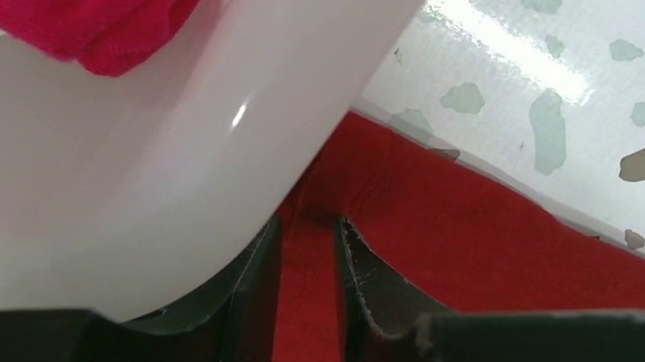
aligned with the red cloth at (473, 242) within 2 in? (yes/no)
No
